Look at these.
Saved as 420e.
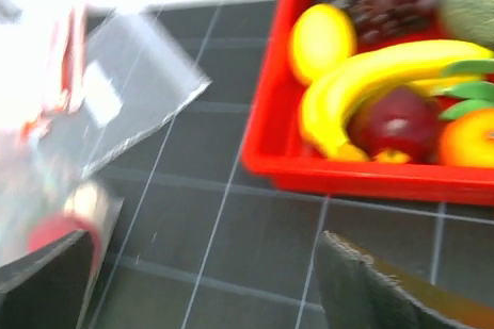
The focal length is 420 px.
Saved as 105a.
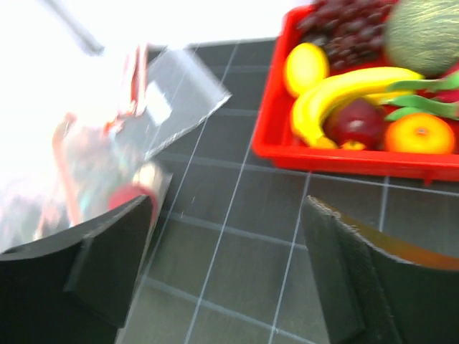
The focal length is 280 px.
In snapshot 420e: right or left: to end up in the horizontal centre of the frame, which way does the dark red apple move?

left

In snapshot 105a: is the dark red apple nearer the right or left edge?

right

